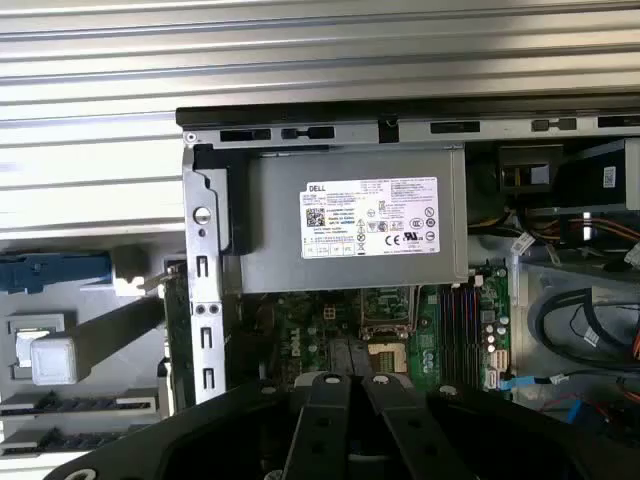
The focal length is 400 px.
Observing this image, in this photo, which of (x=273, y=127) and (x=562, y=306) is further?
(x=562, y=306)

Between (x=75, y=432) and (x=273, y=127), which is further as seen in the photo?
(x=75, y=432)

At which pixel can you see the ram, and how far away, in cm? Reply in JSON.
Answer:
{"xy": [178, 335], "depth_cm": 31.1}

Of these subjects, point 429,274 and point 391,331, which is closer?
point 429,274

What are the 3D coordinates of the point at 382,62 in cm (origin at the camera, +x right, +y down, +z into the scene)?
(5.8, -17.1, 37.0)

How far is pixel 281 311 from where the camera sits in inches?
14.45

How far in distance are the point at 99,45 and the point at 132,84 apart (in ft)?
0.156

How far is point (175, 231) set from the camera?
374 millimetres

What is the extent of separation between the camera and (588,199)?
0.836ft

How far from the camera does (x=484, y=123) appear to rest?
21.1cm

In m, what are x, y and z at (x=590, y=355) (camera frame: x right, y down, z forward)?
(0.265, 0.109, 0.384)

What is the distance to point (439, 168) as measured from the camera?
0.728ft

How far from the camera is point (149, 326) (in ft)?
1.193

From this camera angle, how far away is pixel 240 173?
212 millimetres

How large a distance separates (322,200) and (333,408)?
14.0 cm

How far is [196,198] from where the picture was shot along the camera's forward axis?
20.6 cm

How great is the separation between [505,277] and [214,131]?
0.296 m

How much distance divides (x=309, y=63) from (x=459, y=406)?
1.126 feet
